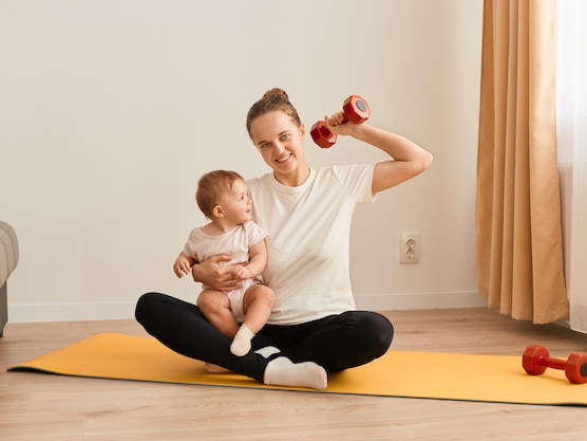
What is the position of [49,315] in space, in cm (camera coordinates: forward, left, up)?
(325, 94, -37)

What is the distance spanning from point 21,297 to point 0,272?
91 cm

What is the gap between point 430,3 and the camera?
11.5 ft

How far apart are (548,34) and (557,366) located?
122 centimetres

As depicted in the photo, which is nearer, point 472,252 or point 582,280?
point 582,280

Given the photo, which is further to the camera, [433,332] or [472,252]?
[472,252]

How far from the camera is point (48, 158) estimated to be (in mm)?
3239

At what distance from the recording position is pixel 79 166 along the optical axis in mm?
3262

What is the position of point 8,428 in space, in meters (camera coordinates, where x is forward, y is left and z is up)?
(1.85, 0.62, -0.46)

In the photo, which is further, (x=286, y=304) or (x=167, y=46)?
(x=167, y=46)

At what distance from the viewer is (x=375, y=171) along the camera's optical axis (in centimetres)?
230

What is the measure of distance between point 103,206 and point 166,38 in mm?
701

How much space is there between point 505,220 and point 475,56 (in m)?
0.84

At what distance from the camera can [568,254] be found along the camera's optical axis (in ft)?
9.45

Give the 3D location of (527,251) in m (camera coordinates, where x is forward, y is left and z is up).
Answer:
(2.99, -0.83, -0.11)

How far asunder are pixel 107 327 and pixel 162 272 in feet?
1.08

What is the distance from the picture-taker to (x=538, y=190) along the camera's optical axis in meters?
2.89

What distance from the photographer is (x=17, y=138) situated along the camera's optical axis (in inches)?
127

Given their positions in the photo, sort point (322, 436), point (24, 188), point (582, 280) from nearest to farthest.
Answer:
point (322, 436)
point (582, 280)
point (24, 188)

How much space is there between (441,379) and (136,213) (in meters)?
1.53

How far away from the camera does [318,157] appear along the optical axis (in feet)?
11.2

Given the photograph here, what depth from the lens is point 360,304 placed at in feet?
11.6

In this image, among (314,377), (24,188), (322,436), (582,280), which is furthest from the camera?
(24,188)
